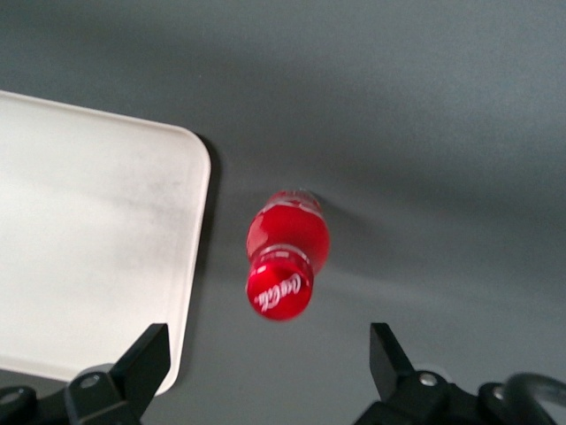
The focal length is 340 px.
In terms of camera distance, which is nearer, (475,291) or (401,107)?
(401,107)

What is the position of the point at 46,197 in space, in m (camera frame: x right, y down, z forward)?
(-0.226, -0.015, 0.316)

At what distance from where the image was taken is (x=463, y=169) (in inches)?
11.94

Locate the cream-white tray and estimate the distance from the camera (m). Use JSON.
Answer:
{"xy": [89, 249], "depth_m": 0.323}

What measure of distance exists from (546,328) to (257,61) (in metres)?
0.367

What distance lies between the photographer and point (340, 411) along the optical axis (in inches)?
13.50

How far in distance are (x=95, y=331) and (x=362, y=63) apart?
0.357 meters

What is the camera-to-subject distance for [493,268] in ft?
1.039

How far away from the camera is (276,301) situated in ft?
0.431

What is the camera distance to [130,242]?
0.321m

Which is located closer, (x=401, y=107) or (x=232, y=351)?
(x=401, y=107)

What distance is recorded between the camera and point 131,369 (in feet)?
0.352

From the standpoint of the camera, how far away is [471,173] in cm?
30.4

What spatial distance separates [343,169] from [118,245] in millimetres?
222

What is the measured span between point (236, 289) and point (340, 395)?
151mm

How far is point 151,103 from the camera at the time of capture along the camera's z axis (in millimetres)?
301

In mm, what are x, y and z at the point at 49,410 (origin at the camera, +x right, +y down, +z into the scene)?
(-65, 54, 93)
